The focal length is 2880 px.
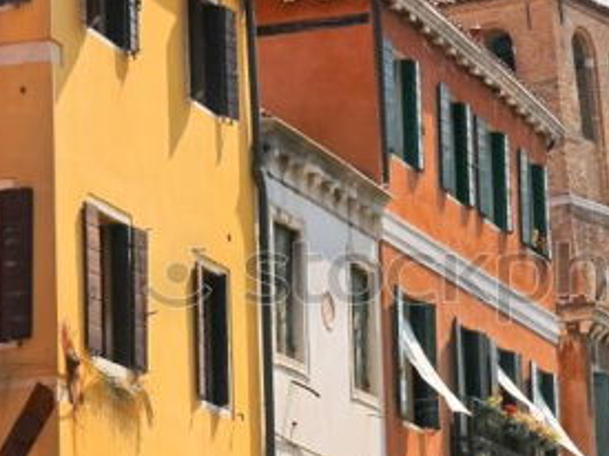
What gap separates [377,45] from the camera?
1256 inches

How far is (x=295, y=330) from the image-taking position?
28.9 metres

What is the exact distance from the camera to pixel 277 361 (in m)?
28.2

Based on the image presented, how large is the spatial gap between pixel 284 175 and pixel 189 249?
2879mm

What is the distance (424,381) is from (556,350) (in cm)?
598

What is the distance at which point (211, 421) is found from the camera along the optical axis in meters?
26.5

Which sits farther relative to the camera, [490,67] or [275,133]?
[490,67]

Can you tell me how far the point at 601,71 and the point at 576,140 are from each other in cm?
221

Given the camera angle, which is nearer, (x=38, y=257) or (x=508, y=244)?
(x=38, y=257)

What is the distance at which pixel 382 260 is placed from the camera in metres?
31.3

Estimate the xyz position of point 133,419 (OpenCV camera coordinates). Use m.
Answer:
(-1.45, 1.63, 24.67)

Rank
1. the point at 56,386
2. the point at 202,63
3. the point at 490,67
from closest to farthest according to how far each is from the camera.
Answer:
the point at 56,386 < the point at 202,63 < the point at 490,67

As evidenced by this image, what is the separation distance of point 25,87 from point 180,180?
2.88 metres

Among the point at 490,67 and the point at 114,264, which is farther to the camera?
the point at 490,67

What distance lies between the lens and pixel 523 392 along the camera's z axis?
35496 millimetres

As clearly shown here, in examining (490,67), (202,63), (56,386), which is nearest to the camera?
(56,386)

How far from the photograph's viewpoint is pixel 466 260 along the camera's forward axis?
1348 inches

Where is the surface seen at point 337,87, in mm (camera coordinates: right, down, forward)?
(369, -1557, 32022)

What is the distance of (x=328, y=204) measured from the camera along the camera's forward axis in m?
30.1

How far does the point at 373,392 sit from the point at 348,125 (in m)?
3.11

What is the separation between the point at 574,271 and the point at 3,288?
17.6 m

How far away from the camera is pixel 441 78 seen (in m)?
34.2

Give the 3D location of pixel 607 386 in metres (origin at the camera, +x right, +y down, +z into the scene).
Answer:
(4.14, 2.16, 39.26)
